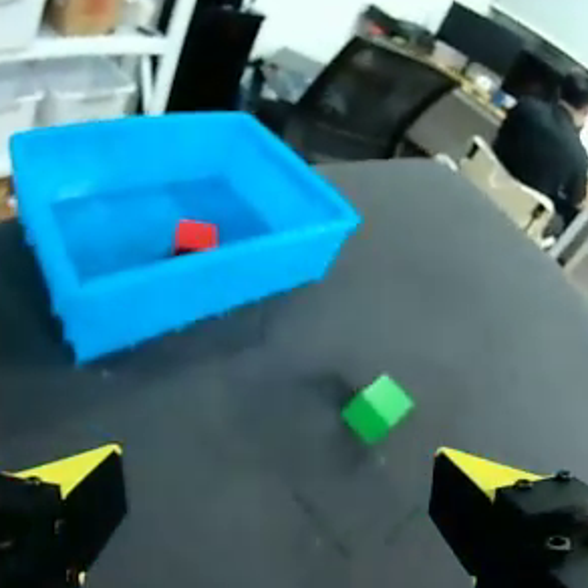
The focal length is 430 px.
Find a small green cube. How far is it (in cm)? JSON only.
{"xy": [383, 403], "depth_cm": 26.5}
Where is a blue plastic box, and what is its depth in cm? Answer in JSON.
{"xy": [105, 188], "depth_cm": 33.8}
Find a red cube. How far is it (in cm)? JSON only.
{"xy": [194, 236], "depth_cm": 30.1}
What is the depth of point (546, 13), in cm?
206.2
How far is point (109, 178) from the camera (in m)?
0.333
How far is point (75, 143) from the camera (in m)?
0.286
